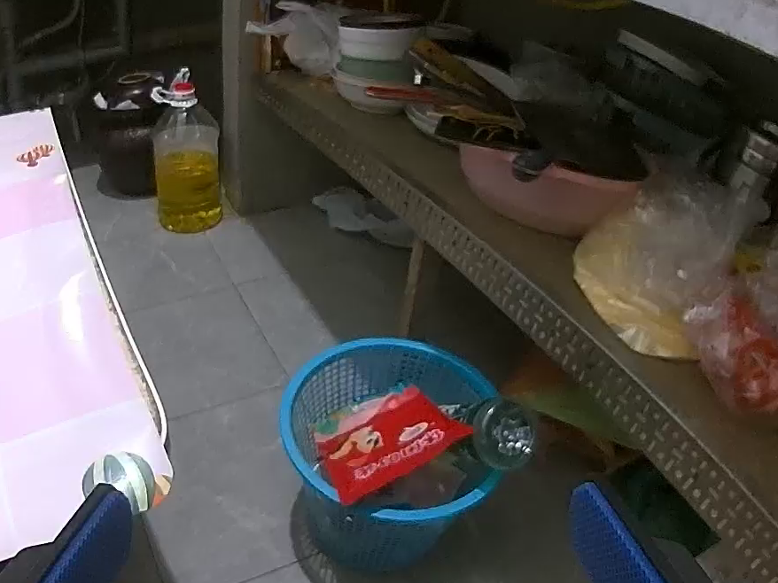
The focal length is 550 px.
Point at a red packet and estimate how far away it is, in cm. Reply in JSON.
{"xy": [405, 431], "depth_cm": 57.3}
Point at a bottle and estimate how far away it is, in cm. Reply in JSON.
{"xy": [188, 135], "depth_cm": 111.5}
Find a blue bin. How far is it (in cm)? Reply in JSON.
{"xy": [355, 370], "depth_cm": 67.5}
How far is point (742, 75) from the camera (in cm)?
56.8
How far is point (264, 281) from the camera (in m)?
1.106
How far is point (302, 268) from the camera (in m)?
1.146
